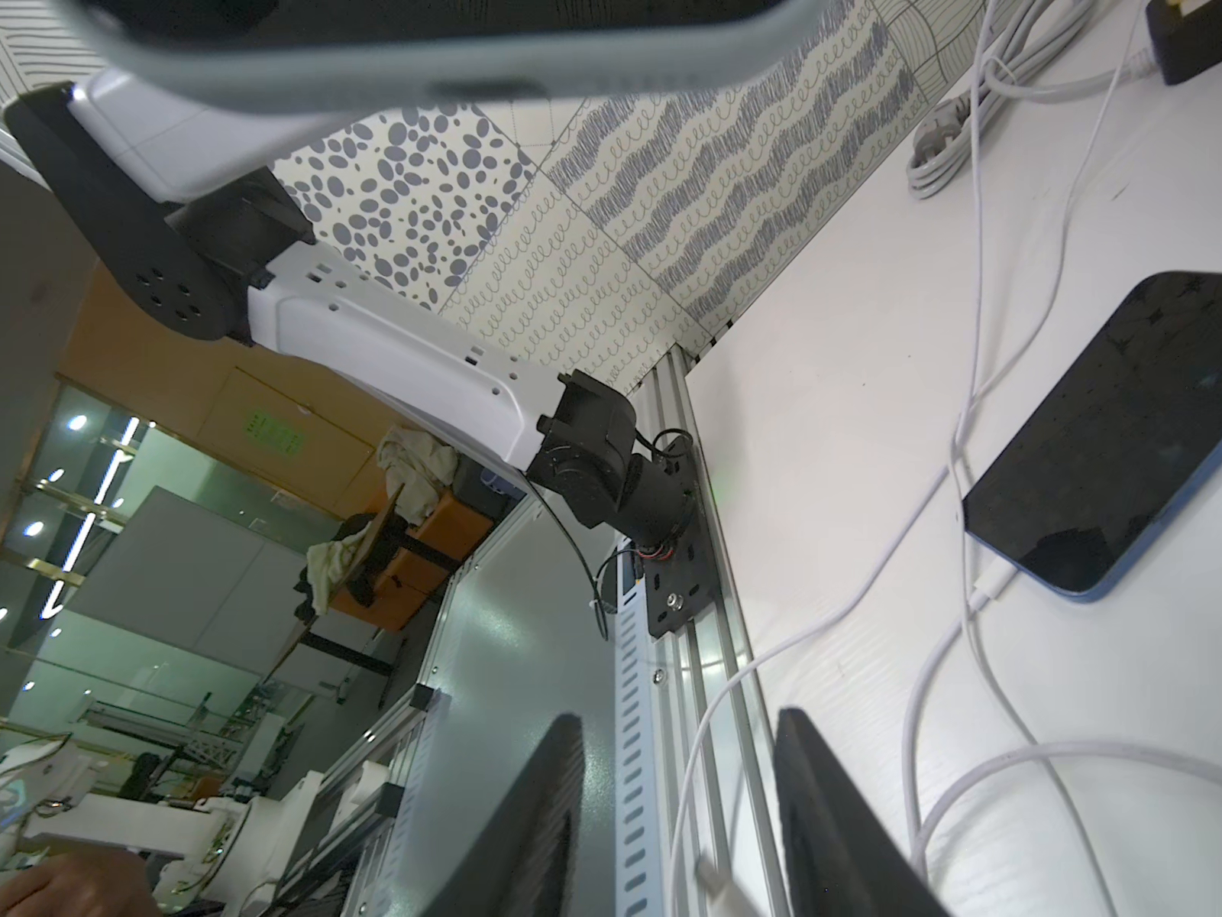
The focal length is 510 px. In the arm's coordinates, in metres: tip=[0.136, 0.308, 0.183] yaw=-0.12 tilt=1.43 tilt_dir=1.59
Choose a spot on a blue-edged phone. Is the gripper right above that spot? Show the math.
Blue-edged phone: at (1204, 341)
Spot straight below the gripper: below the picture
Error right in the picture ≈ 0.157 m
Error up in the picture ≈ 0.156 m
Picture right, in the arm's axes = (cos(yaw), sin(yaw)) = (cos(-0.12), sin(-0.12)) = (0.993, -0.120)
Picture up, in the arm's axes = (-sin(yaw), cos(yaw)) = (0.120, 0.993)
Move = error right × picture right + error up × picture up = 0.157 × (0.993, -0.120) + 0.156 × (0.120, 0.993) = (0.175, 0.136) m
Target = tip + move = (0.136, 0.308) + (0.175, 0.136) = (0.311, 0.444) m
Distance to move = √(0.175² + 0.136²) = 0.222 m
Lined up (within 0.02 m)? 0.222 ≥ 0.02, so no
